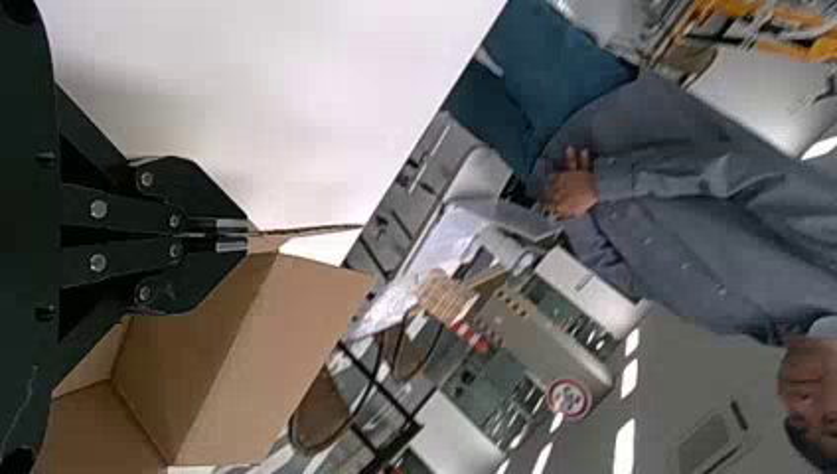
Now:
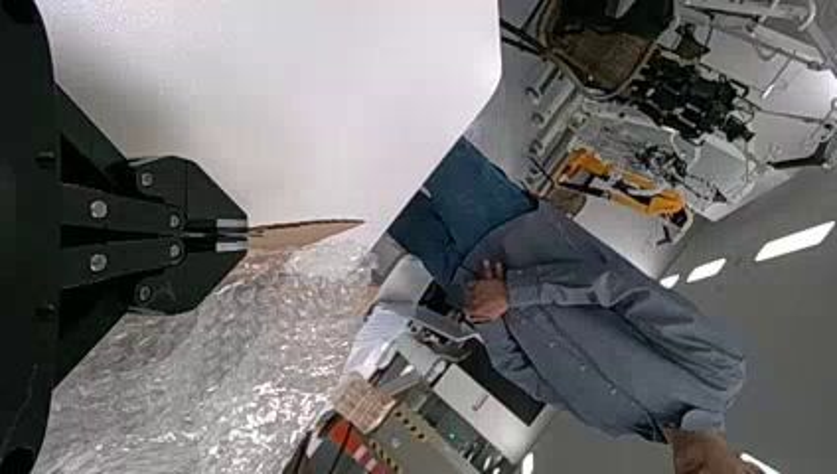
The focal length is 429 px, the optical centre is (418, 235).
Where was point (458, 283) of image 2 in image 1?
[538, 176]
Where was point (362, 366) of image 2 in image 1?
[444, 262]
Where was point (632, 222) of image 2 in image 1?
[781, 75]
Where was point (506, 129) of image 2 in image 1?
out of view
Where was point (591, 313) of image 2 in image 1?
[701, 204]
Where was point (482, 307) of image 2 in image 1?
[565, 202]
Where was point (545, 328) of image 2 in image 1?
[641, 224]
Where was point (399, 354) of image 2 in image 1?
[484, 248]
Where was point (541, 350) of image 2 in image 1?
[635, 247]
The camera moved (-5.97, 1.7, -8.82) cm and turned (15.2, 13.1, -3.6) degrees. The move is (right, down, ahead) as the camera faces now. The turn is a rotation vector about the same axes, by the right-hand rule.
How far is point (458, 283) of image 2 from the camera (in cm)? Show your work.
In image 1: (538, 176)
Lens distortion: small
With the camera's turn undone = (538, 176) rotated by (-15.2, -13.1, 3.6) degrees = (436, 295)
Disparity in x = 436 − 458 = -22 px
Pixels from centre = 436 − 418 = 18 px
Depth = (focal length × move right − pixels from centre × move ahead) / disparity = (429 × (-5.97) − 18 × (-8.82)) / (-22) = (-2561.13 − (-158.76)) / (-22) = -2402.37 / (-22) = 109.2 cm
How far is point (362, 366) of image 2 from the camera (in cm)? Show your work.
In image 1: (444, 262)
Lens distortion: small
With the camera's turn undone = (444, 262) rotated by (-15.2, -13.1, 3.6) degrees = (338, 381)
Disparity in x = 338 − 362 = -24 px
Pixels from centre = 338 − 418 = -80 px
Depth = (focal length × move right − pixels from centre × move ahead) / disparity = (429 × (-5.97) − (-80) × (-8.82)) / (-24) = (-2561.13 − 705.6) / (-24) = -3266.73 / (-24) = 136.1 cm
